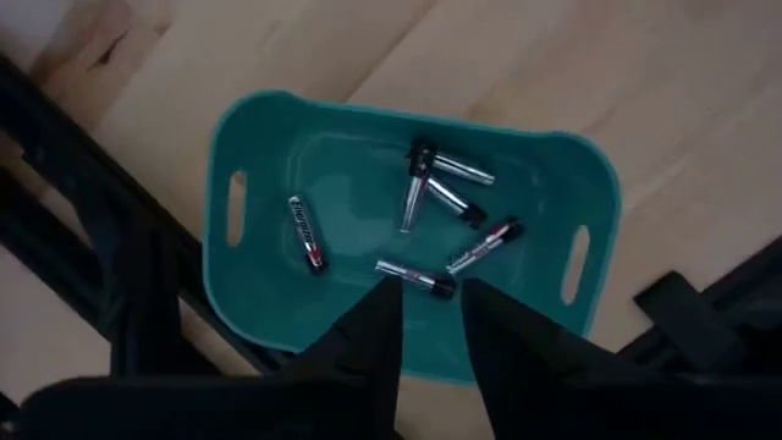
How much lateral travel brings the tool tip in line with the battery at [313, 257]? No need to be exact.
0.05m to the left.
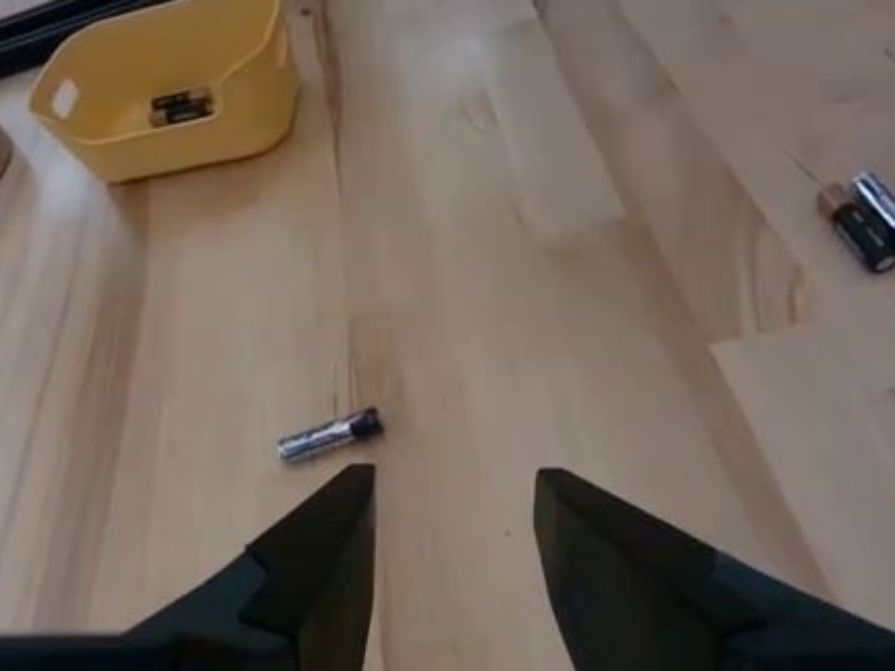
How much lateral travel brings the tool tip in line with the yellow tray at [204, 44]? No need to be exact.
0.13m to the left.
